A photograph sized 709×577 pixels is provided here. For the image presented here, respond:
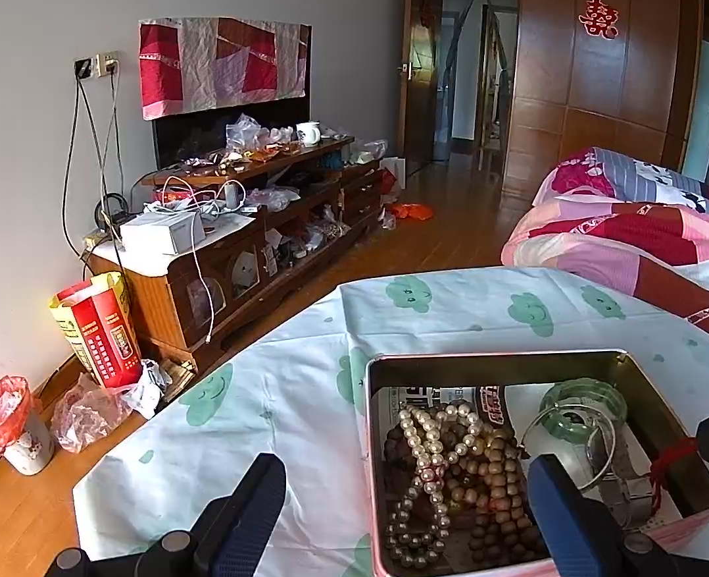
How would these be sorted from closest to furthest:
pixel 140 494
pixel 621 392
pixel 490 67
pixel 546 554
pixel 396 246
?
pixel 546 554
pixel 140 494
pixel 621 392
pixel 396 246
pixel 490 67

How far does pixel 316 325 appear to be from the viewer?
1.129 ft

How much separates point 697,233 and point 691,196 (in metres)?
0.512

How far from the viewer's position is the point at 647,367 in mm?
291

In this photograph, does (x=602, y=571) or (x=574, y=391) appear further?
(x=574, y=391)

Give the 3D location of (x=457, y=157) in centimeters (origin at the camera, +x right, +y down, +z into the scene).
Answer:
(111.9, -152.1, 434.2)

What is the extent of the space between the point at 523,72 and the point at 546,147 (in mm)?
607

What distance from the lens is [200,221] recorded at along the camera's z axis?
3.437ft

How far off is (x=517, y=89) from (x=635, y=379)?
3.015 metres

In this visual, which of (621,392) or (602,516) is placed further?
(621,392)

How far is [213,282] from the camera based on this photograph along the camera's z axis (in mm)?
1178

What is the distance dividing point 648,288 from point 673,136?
2583 millimetres

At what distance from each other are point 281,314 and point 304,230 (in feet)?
1.356

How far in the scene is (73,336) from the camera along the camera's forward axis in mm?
1014

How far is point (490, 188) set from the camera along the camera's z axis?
10.779 ft

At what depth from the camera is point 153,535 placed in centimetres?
16.9

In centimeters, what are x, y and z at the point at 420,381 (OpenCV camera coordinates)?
(4.4, 6.2, 26.4)

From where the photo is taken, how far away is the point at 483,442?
0.636ft

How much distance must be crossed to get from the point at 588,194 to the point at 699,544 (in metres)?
1.122

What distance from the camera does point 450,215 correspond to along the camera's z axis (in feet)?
8.267

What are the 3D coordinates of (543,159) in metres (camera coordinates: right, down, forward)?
(1.384, -1.031, 2.730)

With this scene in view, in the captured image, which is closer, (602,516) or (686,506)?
(602,516)

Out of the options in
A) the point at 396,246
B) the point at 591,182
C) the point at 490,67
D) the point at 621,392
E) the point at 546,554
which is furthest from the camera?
the point at 490,67
